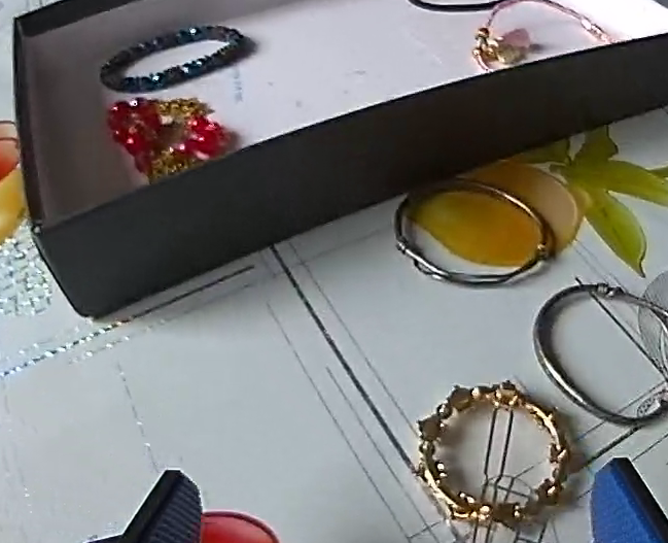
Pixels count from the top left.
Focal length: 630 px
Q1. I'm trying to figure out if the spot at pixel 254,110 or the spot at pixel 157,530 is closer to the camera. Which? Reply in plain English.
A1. Going with the spot at pixel 157,530.

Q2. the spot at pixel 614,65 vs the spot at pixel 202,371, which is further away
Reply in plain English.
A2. Looks like the spot at pixel 614,65.

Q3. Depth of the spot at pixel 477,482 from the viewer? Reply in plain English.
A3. It's 0.149 m away.

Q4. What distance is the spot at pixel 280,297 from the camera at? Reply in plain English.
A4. 0.192 m from the camera.

